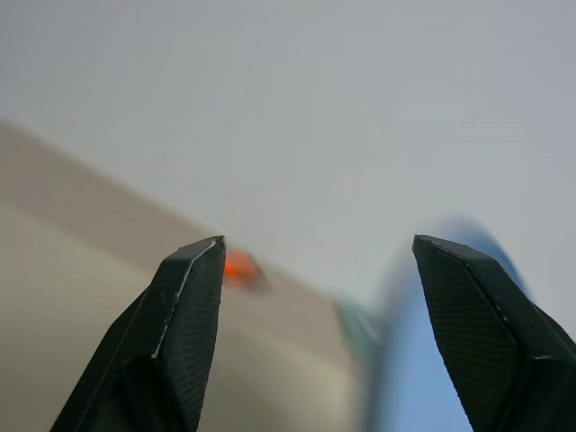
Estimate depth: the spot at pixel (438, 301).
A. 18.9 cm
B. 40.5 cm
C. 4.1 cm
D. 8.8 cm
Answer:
D. 8.8 cm
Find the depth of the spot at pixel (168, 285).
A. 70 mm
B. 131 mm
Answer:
A. 70 mm
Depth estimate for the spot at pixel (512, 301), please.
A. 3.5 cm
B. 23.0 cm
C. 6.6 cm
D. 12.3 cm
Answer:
C. 6.6 cm
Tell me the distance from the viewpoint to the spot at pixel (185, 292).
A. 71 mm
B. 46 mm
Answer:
A. 71 mm
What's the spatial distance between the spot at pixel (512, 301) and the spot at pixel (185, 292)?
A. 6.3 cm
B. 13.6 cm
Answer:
A. 6.3 cm
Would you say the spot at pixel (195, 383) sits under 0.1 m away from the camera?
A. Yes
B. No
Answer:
A. Yes
